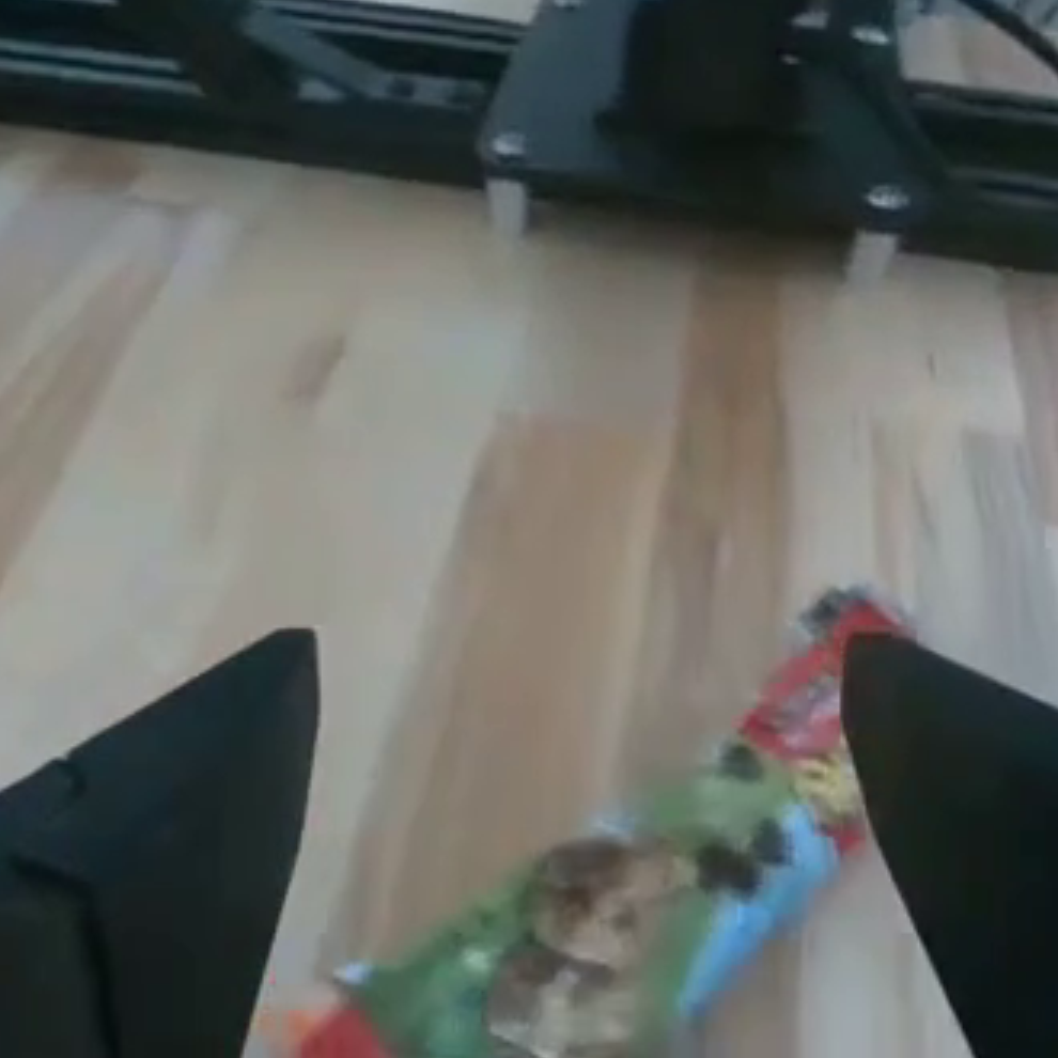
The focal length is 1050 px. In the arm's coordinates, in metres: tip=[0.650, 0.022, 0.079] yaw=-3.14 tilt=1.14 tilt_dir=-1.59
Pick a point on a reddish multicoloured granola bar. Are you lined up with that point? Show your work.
Reddish multicoloured granola bar: pixel (626, 902)
Spot straight below the gripper: (530, 910)
Gap right in the picture ≈ 0.014 m
Gap up in the picture ≈ 0.002 m
Picture right, in the arm's axes = (cos(yaw), sin(yaw)) = (cos(-3.14), sin(-3.14)) = (-1.000, -0.002)
Picture up, in the arm's axes = (-sin(yaw), cos(yaw)) = (0.002, -1.000)
Move = gap right · picture right + gap up · picture up = 0.014 · (-1.000, -0.002) + 0.002 · (0.002, -1.000) = (-0.014, -0.002) m
New position = tip + move = (0.650, 0.022) + (-0.014, -0.002) = (0.636, 0.020) m
Length of the move = √((-0.014)² + (-0.002)²) = 0.014 m
Lined up (within 0.02 m)? 0.014 < 0.02, so yes
